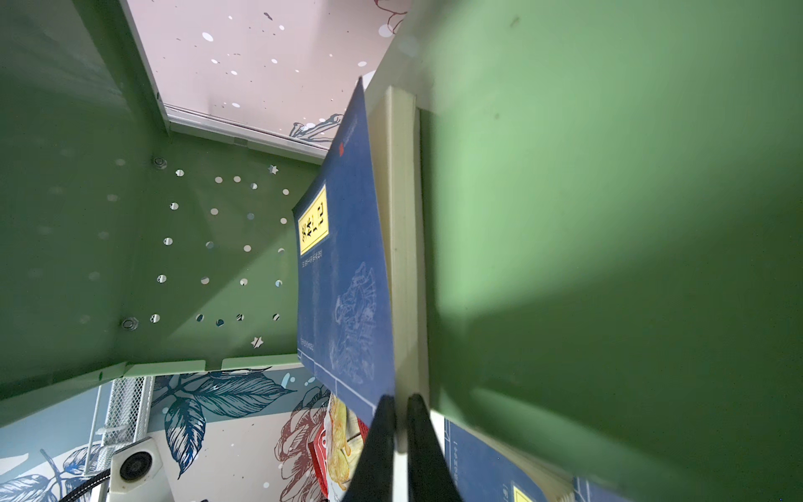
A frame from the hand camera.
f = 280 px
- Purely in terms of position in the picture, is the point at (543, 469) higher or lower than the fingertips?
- lower
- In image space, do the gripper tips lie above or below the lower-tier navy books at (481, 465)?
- above
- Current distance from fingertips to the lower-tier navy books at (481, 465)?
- 7.6 inches
